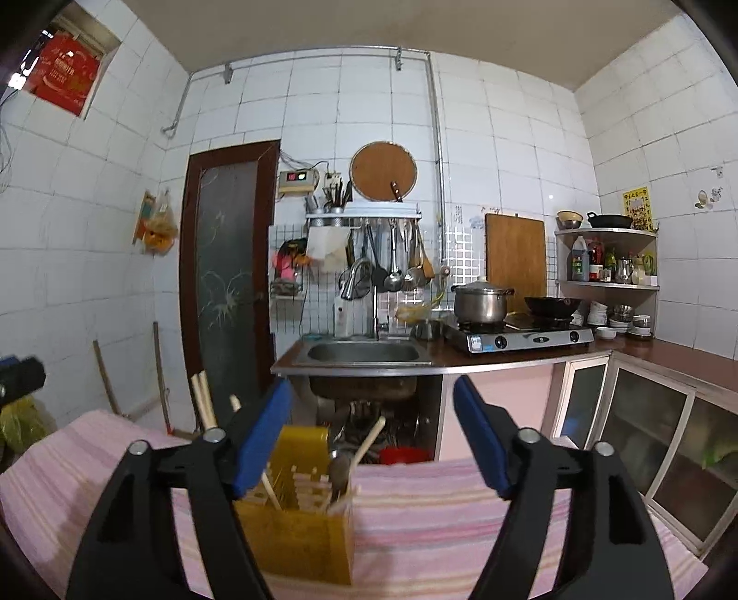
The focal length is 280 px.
Depth comparison of the brown door seen at (226, 277) and the holder seen at (300, 531): the farther is the brown door.
Depth comparison of the spoon seen at (340, 471) and the steel sink seen at (365, 354): the farther is the steel sink.
Depth comparison of point (131, 320) and point (362, 387): the farther is point (131, 320).
Depth comparison of point (399, 216) and the pot seen at (482, 303): the farther is point (399, 216).
Depth comparison of point (476, 300) and point (387, 270): the farther is point (387, 270).
